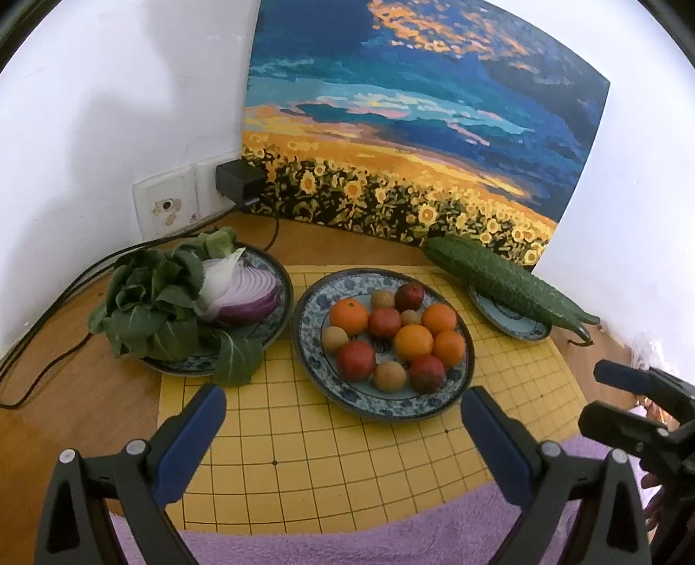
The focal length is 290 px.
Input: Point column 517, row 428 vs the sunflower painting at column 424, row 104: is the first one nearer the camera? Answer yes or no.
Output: yes
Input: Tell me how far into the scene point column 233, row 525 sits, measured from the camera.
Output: Somewhere near 124 millimeters.
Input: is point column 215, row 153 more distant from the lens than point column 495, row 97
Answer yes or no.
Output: yes
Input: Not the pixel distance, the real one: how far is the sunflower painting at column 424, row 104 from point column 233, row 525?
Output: Around 455 millimeters.
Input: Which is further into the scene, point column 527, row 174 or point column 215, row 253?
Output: I think point column 527, row 174.
